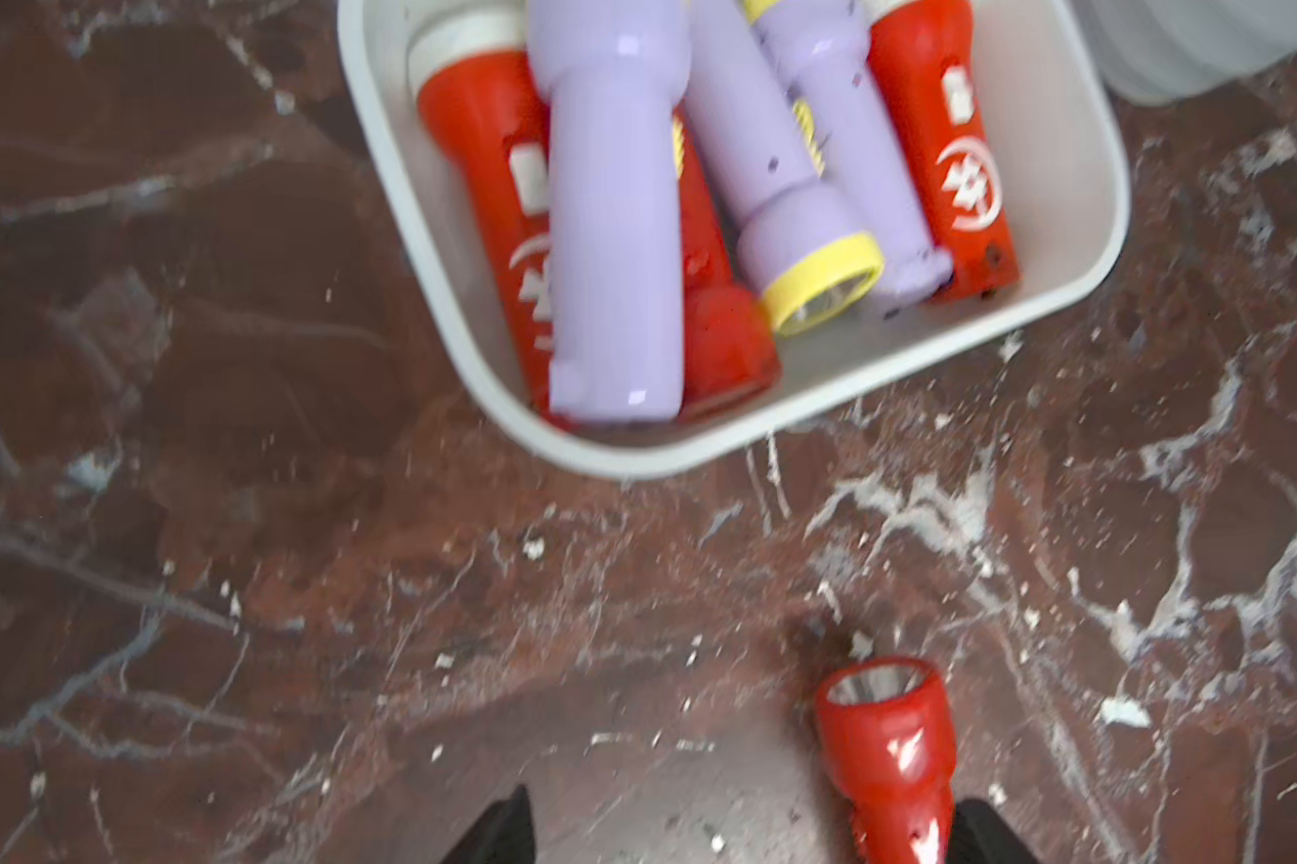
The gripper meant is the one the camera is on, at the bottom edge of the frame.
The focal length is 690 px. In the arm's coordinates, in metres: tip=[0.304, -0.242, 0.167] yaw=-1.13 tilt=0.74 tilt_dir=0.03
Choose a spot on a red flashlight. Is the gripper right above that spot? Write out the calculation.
Red flashlight: pixel (917, 2)
Going straight down, the gripper lands at: (587, 695)
Gap right in the image ≈ 0.106 m
Gap up in the image ≈ 0.235 m
Image right, in the arm's axes = (cos(yaw), sin(yaw)) = (cos(-1.13), sin(-1.13)) = (0.427, -0.904)
Image up, in the arm's axes = (-sin(yaw), cos(yaw)) = (0.904, 0.427)
Move = gap right × image right + gap up × image up = 0.106 × (0.427, -0.904) + 0.235 × (0.904, 0.427) = (0.258, 0.005) m
Target = tip + move = (0.304, -0.242) + (0.258, 0.005) = (0.562, -0.237) m
Distance to move = √(0.258² + 0.005²) = 0.258 m
Lined up (within 0.02 m)? 0.258 ≥ 0.02, so no
